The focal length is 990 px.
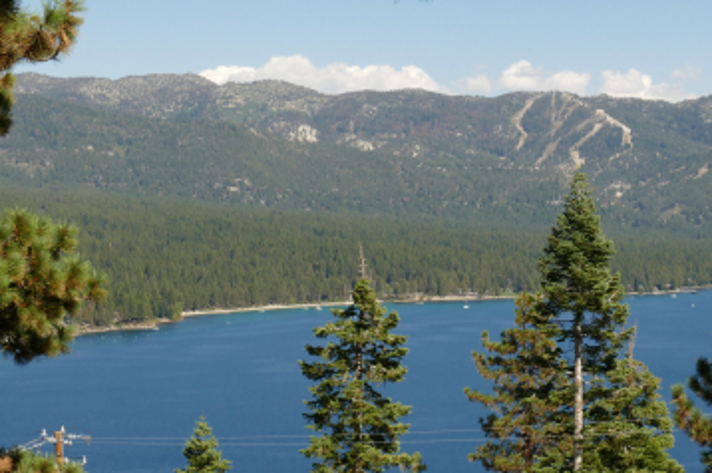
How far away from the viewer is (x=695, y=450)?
173 ft

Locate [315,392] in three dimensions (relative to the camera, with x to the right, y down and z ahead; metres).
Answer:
(-0.76, 3.13, 20.05)

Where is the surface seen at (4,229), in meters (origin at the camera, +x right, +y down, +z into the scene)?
(-2.39, -0.03, 7.43)

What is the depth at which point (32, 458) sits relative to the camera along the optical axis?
7321mm

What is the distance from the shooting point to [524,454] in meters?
20.4

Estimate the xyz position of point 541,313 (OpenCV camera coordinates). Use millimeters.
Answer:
(3594, 1476, 18813)

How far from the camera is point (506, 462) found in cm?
1972

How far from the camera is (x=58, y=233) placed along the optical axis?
7.82m

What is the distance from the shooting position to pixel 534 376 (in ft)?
64.0

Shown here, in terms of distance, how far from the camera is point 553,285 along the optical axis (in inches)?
726

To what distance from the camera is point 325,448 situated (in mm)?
19203

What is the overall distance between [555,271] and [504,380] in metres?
3.56

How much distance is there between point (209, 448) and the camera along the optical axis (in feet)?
79.5
